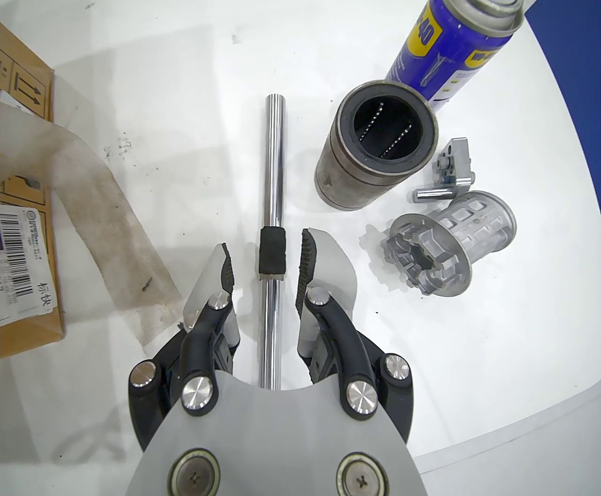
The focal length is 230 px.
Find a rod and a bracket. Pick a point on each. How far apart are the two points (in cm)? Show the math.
Rod: pixel (273, 189), depth ~ 16.3 cm
Bracket: pixel (453, 168), depth ~ 15.6 cm
Gap in the image plane ~ 13.2 cm
Depth gap = 16.3 - 15.6 = 0.7 cm
Distance = sqrt(gap in the image plane**2 + depth gap**2) = sqrt(13.2**2 + 0.7**2) = 13.2 cm
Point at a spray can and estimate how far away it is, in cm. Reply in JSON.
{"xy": [451, 46], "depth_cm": 10.0}
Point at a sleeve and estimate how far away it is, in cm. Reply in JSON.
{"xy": [374, 145], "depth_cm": 14.3}
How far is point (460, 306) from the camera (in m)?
0.170
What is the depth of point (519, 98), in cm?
18.8
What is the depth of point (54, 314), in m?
0.155
